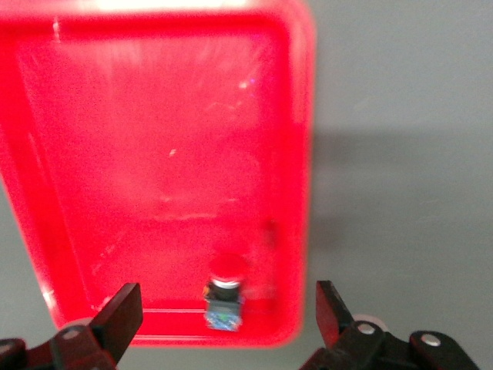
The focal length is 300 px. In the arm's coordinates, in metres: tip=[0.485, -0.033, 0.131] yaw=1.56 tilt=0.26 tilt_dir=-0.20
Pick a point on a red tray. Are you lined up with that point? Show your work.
Red tray: pixel (156, 117)
Going straight down, the gripper lands at: (244, 207)
Gap right in the picture ~ -0.075 m
Gap up in the picture ~ 0.086 m
Picture right, in the arm's axes = (cos(yaw), sin(yaw)) = (cos(1.56), sin(1.56)) = (0.011, 1.000)
Picture up, in the arm's axes = (-sin(yaw), cos(yaw)) = (-1.000, 0.011)
Move = gap right * picture right + gap up * picture up = -0.075 * (0.011, 1.000) + 0.086 * (-1.000, 0.011) = (-0.087, -0.074) m
Target = tip + move = (0.485, -0.033) + (-0.087, -0.074) = (0.398, -0.107) m
Length of the move = sqrt((-0.087)**2 + (-0.074)**2) = 0.114 m
Lined up (within 0.02 m)? 0.114 >= 0.02, so no
